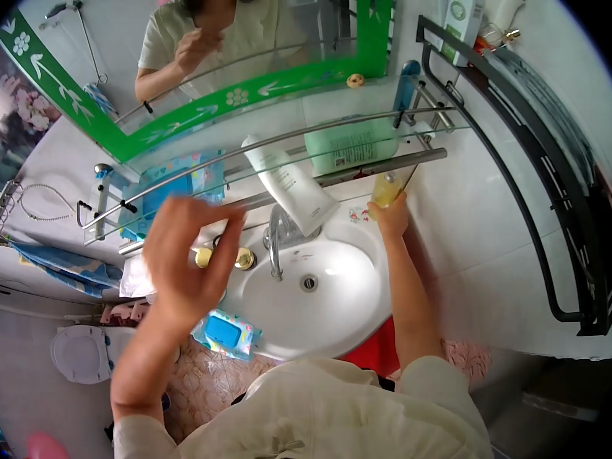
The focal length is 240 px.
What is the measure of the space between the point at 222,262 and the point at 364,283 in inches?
21.16

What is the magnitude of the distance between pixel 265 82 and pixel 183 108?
0.363 feet

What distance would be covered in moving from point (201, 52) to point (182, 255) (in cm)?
38.5

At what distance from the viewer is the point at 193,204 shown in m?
0.147

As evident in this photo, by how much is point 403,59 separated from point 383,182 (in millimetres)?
299

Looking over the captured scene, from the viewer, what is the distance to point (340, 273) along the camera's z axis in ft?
2.196

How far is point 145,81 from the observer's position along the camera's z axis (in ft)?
1.245

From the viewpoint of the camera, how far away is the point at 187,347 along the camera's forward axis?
1.309 metres

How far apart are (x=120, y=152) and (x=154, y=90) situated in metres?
0.218

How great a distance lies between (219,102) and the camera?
260mm

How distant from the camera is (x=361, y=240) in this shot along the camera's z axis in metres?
0.658

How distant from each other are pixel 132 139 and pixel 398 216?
53.9 cm

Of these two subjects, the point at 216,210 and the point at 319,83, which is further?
the point at 319,83

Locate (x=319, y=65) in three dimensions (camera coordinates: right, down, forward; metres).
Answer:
(0.022, -0.220, 0.258)

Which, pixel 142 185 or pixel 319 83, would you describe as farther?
pixel 142 185

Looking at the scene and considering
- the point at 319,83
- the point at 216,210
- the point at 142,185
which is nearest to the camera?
the point at 216,210

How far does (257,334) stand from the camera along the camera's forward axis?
1.887 feet

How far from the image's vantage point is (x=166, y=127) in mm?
259

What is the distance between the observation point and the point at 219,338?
55.9 centimetres

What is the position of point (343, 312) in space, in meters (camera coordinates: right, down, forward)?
(0.107, 0.233, 0.629)

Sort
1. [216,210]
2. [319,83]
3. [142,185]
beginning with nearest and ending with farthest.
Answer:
[216,210] → [319,83] → [142,185]

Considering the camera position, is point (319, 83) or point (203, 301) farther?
point (319, 83)

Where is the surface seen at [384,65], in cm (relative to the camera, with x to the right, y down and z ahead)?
(11.3, -23.0, 25.7)
